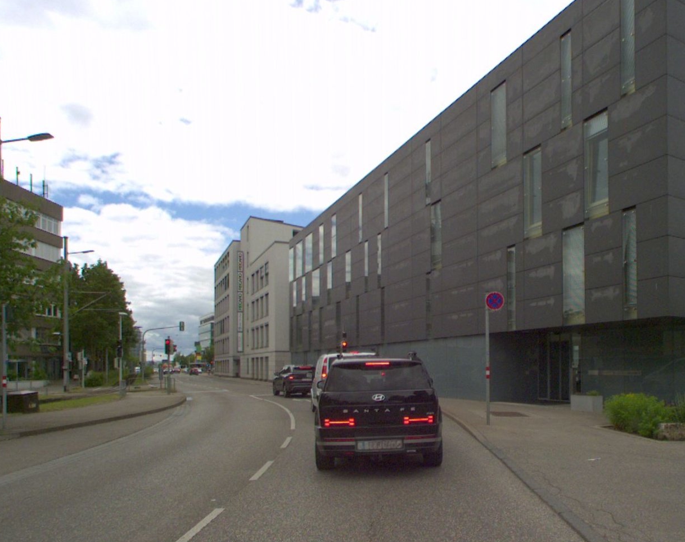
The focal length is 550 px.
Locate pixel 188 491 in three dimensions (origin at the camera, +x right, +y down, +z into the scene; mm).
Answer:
(-1934, 2756, 6777)

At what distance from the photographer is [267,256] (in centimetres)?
6242

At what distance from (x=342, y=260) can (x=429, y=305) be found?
1275 cm

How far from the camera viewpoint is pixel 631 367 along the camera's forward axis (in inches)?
718

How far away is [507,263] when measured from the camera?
2085 centimetres

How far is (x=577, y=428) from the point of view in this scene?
11.2m

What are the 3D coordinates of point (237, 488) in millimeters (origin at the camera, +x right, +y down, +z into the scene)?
(-1324, 2738, 6780)

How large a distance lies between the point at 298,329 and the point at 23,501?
42.9 metres

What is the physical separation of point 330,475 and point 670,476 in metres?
4.48

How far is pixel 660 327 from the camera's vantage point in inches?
687

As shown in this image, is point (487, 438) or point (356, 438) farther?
point (487, 438)

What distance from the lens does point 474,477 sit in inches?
269

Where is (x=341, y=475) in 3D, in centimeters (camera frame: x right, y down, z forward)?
(1, 281, 731)

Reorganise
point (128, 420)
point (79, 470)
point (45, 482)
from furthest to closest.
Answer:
point (128, 420)
point (79, 470)
point (45, 482)

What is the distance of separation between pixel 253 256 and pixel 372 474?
218 feet

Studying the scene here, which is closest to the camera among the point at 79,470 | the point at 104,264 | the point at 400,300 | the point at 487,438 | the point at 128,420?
the point at 79,470

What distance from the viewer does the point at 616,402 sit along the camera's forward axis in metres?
11.3

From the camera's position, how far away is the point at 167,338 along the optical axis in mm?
33015

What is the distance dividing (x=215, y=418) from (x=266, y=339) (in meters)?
45.2

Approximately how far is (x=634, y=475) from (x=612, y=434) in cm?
425

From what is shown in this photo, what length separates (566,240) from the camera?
17.9 m

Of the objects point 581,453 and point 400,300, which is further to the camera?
point 400,300

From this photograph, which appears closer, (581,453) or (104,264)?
(581,453)
